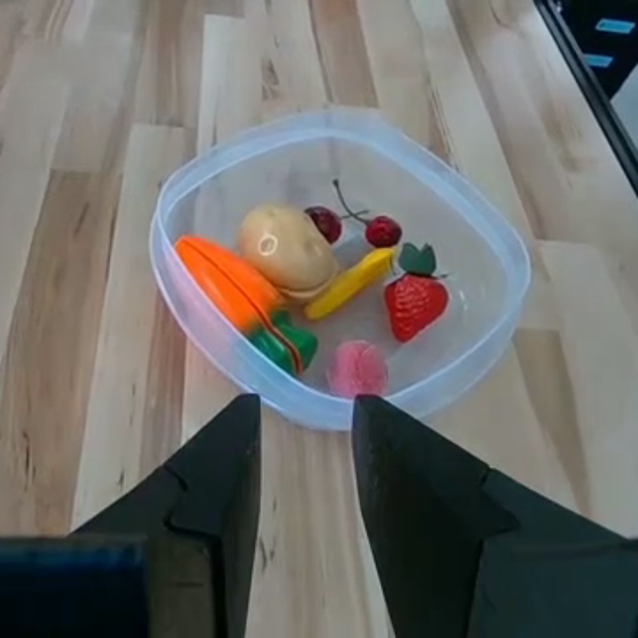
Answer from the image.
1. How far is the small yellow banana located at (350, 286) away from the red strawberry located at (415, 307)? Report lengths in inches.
1.4 inches
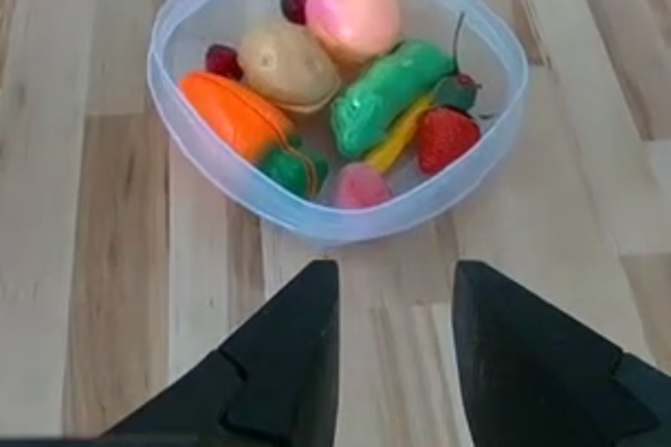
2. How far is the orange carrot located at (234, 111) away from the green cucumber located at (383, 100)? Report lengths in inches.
2.9 inches
